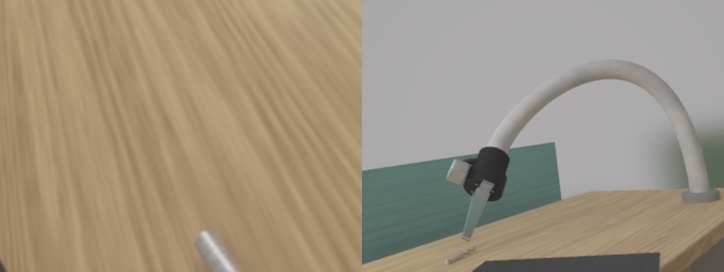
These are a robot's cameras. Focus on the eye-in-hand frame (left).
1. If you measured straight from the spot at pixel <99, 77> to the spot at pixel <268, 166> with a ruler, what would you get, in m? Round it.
0.12 m
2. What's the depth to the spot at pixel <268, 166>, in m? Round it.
0.17 m
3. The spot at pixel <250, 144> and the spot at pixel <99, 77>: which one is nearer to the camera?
The spot at pixel <250, 144>
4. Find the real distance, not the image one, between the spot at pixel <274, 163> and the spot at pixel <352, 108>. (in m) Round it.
0.03 m
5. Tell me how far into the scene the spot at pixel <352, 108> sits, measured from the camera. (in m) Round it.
0.17 m
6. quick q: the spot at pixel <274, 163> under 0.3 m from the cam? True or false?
True
